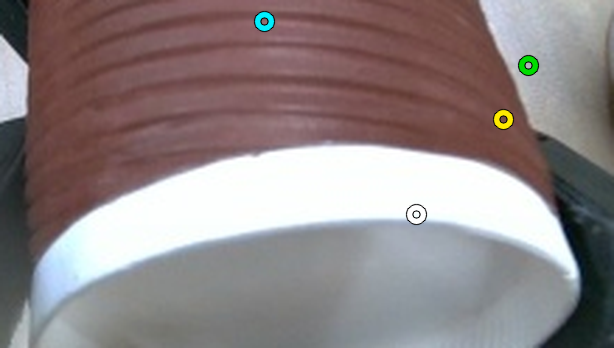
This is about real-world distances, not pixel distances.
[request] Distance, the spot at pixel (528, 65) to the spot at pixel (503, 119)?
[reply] 4.4 inches
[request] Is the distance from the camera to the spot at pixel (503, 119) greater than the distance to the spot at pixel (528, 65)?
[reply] No
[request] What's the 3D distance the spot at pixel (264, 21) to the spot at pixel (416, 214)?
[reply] 0.9 inches
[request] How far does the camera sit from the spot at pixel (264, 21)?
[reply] 2.2 inches
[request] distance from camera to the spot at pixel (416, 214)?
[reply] 2.1 inches
